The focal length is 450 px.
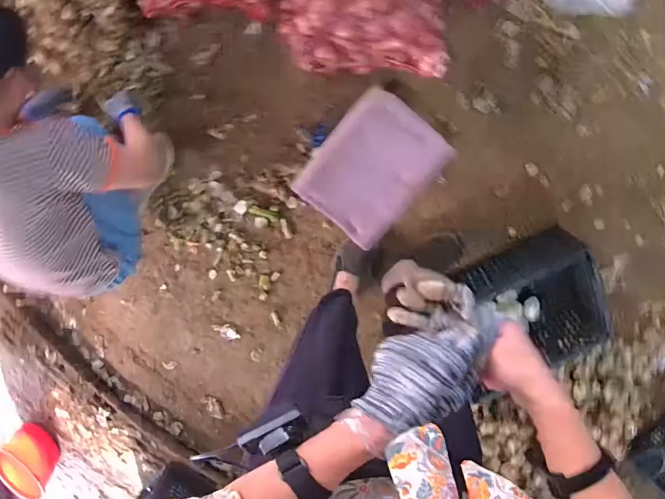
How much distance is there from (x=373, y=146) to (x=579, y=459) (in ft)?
2.448

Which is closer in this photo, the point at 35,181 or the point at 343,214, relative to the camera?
the point at 35,181

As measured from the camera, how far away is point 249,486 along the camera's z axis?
1.177 feet

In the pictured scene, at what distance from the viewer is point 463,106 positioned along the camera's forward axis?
109.7 cm

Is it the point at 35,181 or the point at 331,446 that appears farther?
the point at 35,181

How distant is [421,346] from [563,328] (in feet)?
3.298

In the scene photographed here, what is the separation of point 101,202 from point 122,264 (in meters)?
0.195

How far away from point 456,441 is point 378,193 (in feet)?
1.914

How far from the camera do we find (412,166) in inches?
37.49

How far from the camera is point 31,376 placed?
1383mm

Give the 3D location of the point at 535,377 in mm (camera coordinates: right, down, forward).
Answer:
(188, 124, 376)

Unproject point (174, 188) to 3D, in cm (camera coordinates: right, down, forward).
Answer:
(-45.9, -16.8, 121.3)

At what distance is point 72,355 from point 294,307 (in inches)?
34.17

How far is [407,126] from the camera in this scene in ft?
3.076

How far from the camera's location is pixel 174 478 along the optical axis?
141.6cm

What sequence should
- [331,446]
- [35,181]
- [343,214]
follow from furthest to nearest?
[343,214]
[35,181]
[331,446]

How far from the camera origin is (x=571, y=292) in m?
1.102

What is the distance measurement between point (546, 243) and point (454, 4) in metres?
0.675

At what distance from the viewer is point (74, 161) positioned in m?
0.726

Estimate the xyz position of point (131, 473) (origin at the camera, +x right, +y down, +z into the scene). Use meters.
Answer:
(-0.827, 0.893, 1.482)

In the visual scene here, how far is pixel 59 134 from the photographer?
684 millimetres

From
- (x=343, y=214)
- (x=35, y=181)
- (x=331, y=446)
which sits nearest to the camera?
(x=331, y=446)
